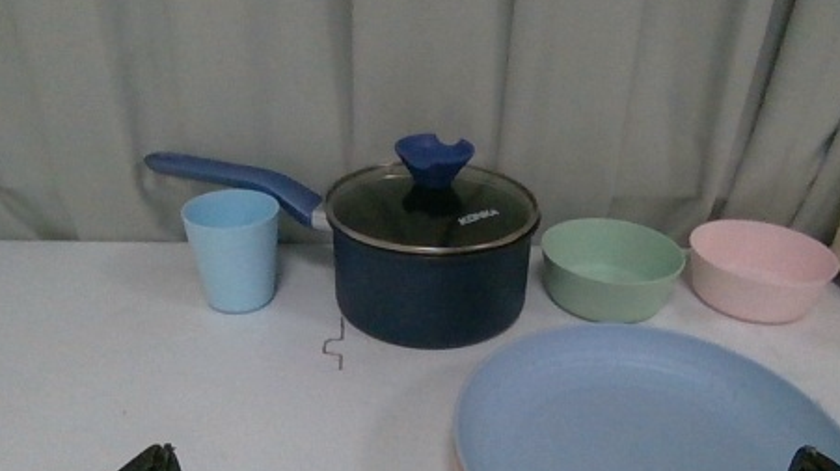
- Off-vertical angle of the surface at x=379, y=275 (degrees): 6 deg
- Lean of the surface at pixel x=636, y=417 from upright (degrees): 87 deg
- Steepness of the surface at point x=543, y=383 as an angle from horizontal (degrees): 32 deg
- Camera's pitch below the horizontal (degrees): 26 deg
